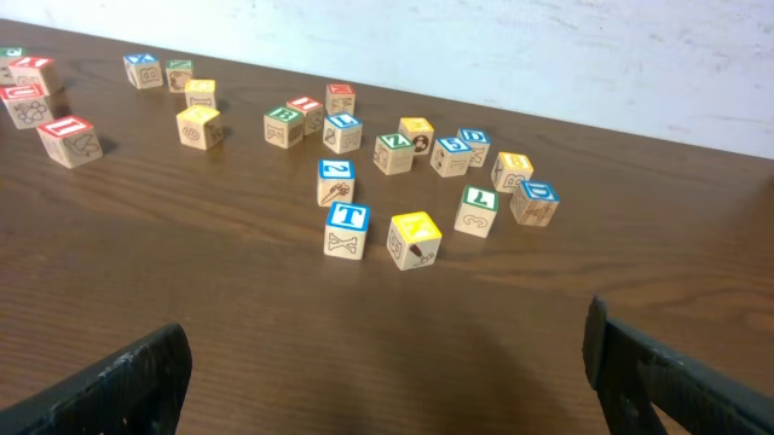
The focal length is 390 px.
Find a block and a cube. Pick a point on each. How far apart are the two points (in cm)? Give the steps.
Block: pixel (68, 134), depth ≈ 32.1 cm
Cube: pixel (415, 233), depth ≈ 28.5 cm
Difference in the image plane ≈ 29.5 cm
Depth difference = 32.1 − 28.5 = 3.6 cm
Straight-line distance = √(difference in the image plane² + depth difference²) = √(29.5² + 3.6²) = 29.7 cm
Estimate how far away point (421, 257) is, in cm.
29.5
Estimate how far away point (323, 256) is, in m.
0.296
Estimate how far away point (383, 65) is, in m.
0.557
